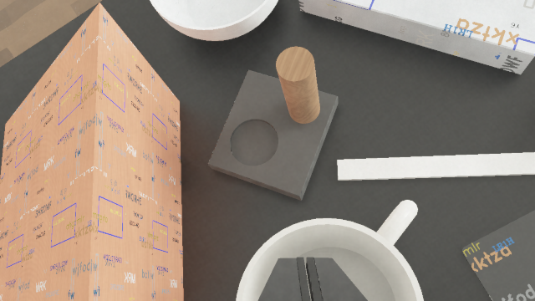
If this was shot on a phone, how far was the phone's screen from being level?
19°

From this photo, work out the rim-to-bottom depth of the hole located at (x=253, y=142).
0.3 centimetres

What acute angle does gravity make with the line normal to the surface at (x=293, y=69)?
0°

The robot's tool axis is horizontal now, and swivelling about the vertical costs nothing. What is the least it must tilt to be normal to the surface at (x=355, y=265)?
90°

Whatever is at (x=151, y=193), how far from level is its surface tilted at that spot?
90°

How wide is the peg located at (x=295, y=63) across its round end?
2.0 centimetres

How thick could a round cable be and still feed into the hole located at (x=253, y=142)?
3.2 centimetres

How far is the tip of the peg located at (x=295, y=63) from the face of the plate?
6.4 centimetres

